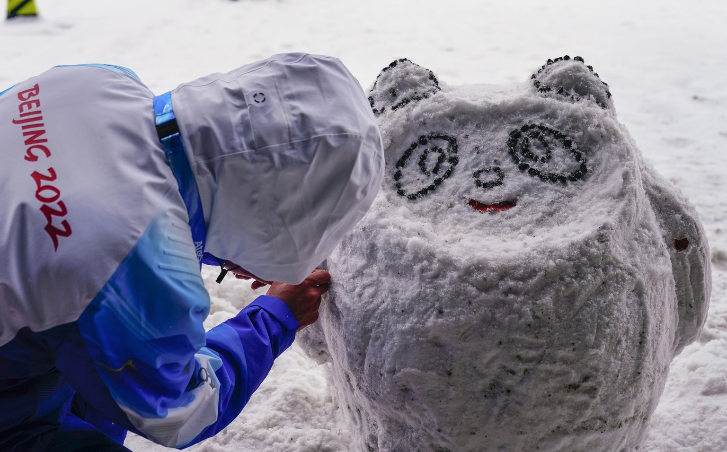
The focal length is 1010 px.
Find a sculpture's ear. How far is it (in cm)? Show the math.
Position in the image: (572, 81)
Opposite edges: (538, 70), (610, 94)
Size in pixels = √((610 − 538)² + (94 − 70)²) = 76 px
Real size ≈ 12.0 cm
Distance from the camera = focal length × real size / size in pixels = 1010 × 12.0 / 76 = 159.5 cm
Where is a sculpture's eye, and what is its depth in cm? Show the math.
Position in the image: (546, 154)
Opposite edges: (509, 136), (586, 172)
Size in pixels = √((586 − 509)² + (172 − 136)²) = 85 px
Real size ≈ 13.0 cm
Distance from the camera = focal length × real size / size in pixels = 1010 × 13.0 / 85 = 154.5 cm
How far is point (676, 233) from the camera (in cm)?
156.3
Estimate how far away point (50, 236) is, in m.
1.182
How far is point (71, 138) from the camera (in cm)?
121.7
